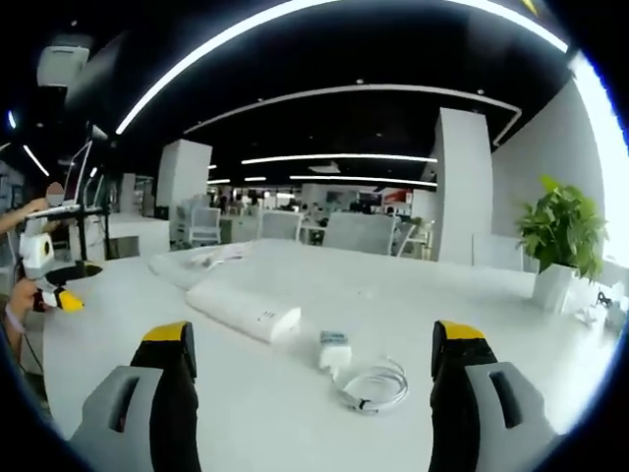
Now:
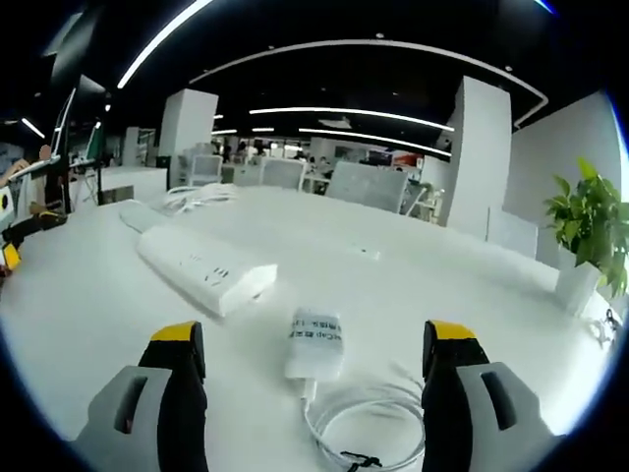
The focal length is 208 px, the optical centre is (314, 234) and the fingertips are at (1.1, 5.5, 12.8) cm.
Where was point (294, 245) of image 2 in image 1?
[308, 293]
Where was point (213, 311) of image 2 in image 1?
[266, 339]
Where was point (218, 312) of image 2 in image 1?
[269, 340]
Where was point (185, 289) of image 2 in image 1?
[240, 328]
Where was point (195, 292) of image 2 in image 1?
[250, 329]
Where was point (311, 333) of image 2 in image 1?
[330, 340]
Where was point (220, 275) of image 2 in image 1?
[268, 316]
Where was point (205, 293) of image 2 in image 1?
[259, 329]
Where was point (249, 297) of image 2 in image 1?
[287, 329]
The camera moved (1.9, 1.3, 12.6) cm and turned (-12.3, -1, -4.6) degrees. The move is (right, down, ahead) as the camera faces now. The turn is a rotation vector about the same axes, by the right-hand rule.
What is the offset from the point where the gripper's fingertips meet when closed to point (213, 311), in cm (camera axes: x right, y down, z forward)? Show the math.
Same point in image 1: (266, 339)
Lens distortion: too large to triangulate
Estimated depth ≈ 16.3 cm
Right of the camera ≈ -9.1 cm
Down from the camera ≈ 7.0 cm
Offset = (right, down, depth) − fingertips = (-9.1, 7.0, 16.3) − (1.1, 5.5, 12.8) = (-10.2, 1.5, 3.5) cm
Between the fingers? no
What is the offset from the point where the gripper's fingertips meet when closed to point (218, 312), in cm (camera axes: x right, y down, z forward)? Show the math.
Same point in image 1: (269, 340)
Lens distortion: too large to triangulate
Estimated depth ≈ 16.0 cm
Right of the camera ≈ -8.4 cm
Down from the camera ≈ 6.9 cm
Offset = (right, down, depth) − fingertips = (-8.4, 6.9, 16.0) − (1.1, 5.5, 12.8) = (-9.5, 1.4, 3.2) cm
Between the fingers? no
